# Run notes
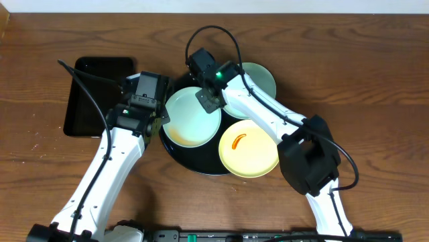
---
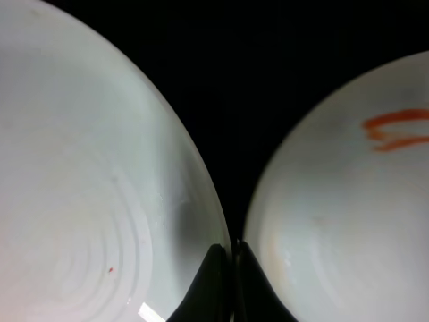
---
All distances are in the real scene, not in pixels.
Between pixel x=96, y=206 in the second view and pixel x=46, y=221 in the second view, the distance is 2.4 cm.
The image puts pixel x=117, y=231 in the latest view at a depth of 12.5 cm.
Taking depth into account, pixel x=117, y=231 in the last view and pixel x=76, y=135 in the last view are 4.4 cm apart.
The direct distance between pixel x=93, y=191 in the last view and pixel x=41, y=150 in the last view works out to 2.8 cm.
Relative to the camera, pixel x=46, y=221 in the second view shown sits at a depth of 12.8 cm.
